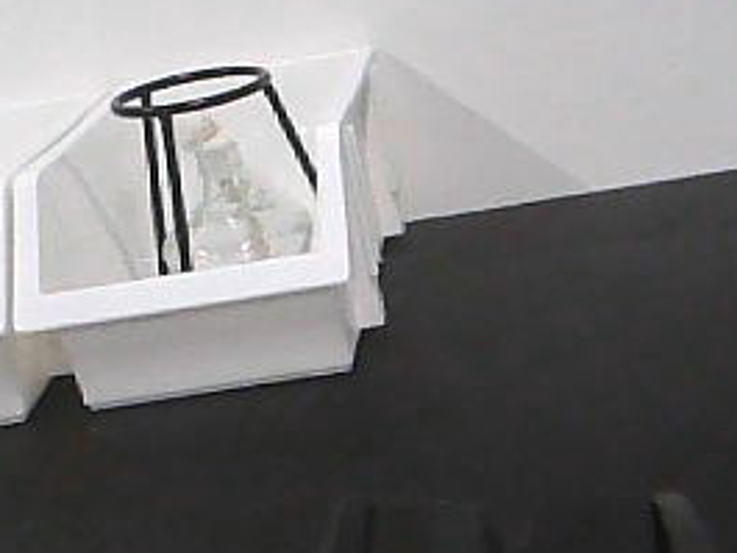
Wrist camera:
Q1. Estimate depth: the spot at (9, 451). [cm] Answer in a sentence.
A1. The z-distance from the camera to the spot at (9, 451) is 65.8 cm.

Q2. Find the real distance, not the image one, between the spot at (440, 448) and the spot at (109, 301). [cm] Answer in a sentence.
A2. Taking depth into account, the spot at (440, 448) and the spot at (109, 301) are 17.0 cm apart.

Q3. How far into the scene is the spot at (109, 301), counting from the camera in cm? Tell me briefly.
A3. The spot at (109, 301) is at a depth of 63.7 cm.

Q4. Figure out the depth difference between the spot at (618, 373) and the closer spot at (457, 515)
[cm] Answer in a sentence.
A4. The extra depth of the spot at (618, 373) over the spot at (457, 515) is 49.5 cm.

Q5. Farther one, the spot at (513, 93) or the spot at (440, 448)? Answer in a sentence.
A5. Out of the spot at (513, 93) and the spot at (440, 448), the one further from the camera is the spot at (513, 93).

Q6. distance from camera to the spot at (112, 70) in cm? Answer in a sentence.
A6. The spot at (112, 70) appears at a camera distance of 84.4 cm.

